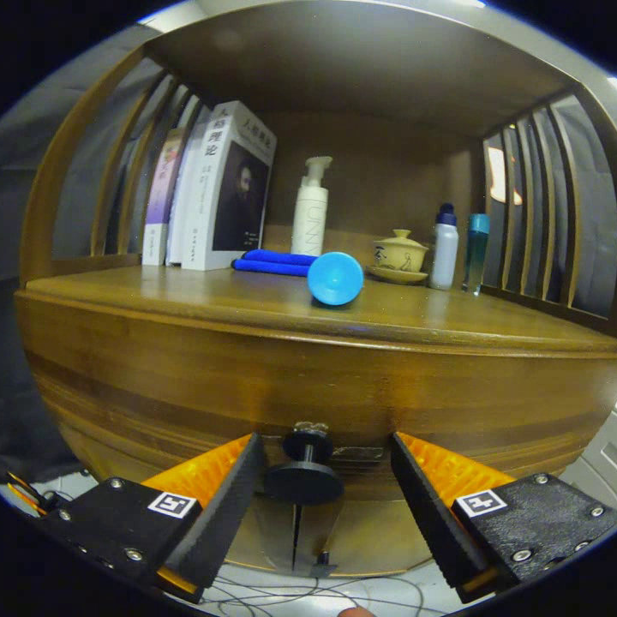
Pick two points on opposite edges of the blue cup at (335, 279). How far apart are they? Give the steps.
Real size ≈ 3.1 cm
Opposite edges: (307, 279), (363, 279)
Size in the image = 363 - 307 = 56 px
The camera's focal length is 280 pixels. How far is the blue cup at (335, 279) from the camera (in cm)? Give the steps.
Depth = focal length · real size / size in the image = 280 · 3.1 / 56 = 15.5 cm
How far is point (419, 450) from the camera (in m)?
0.12
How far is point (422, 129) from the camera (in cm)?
39.3
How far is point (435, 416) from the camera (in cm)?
13.2
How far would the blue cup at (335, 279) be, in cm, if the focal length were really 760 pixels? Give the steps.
Depth = focal length · real size / size in the image = 760 · 3.1 / 56 = 42.1 cm
